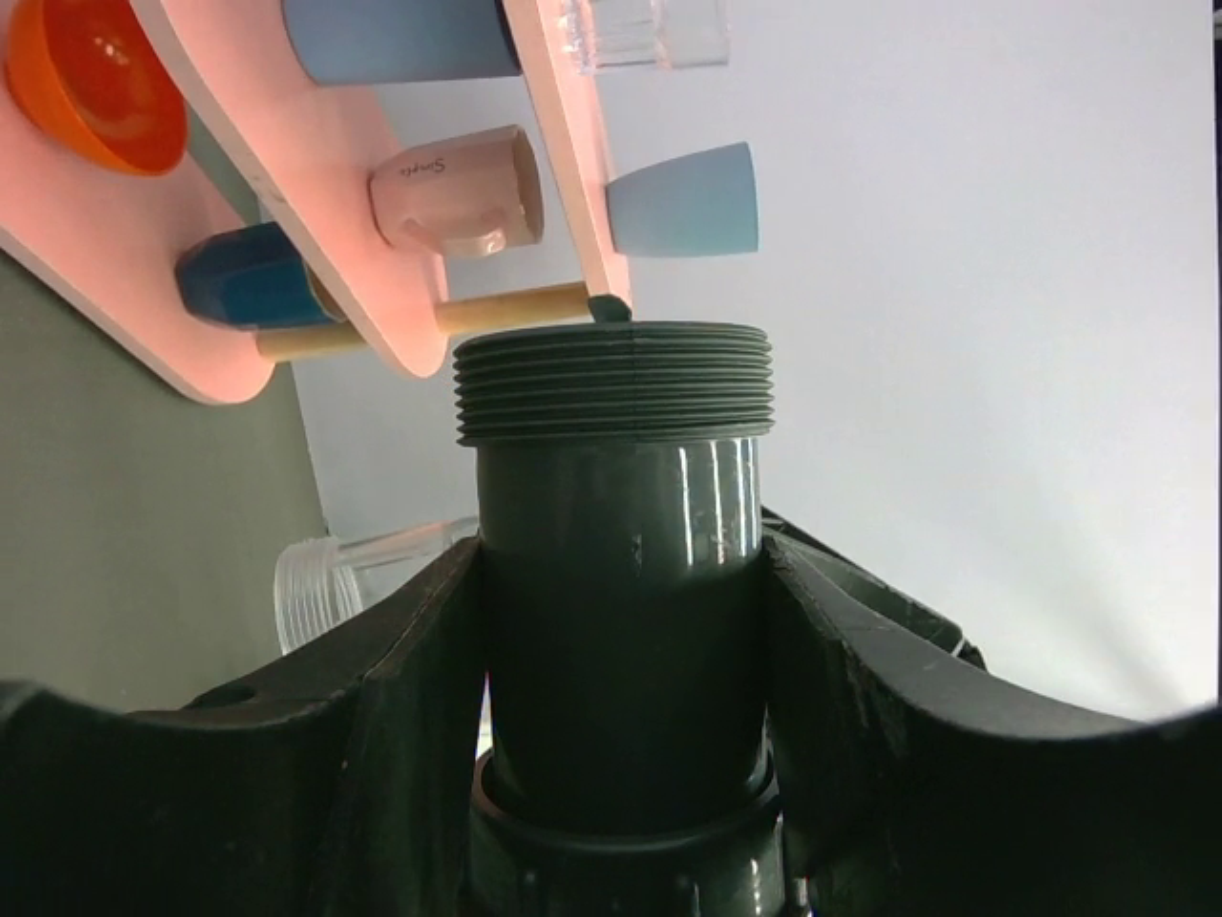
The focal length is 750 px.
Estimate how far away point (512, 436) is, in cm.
11.6
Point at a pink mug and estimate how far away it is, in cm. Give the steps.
Pixel: (455, 191)
Edge pixels: (375, 217), (537, 181)
Apparent size = sqrt((537 - 375)^2 + (217 - 181)^2) = 166 px
Real size: about 11.9 cm
Distance = focal length * real size / apparent size = 750 * 11.9 / 166 = 53.8 cm
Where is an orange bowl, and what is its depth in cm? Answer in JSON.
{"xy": [86, 77], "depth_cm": 45.7}
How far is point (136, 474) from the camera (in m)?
0.541
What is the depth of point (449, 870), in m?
0.105
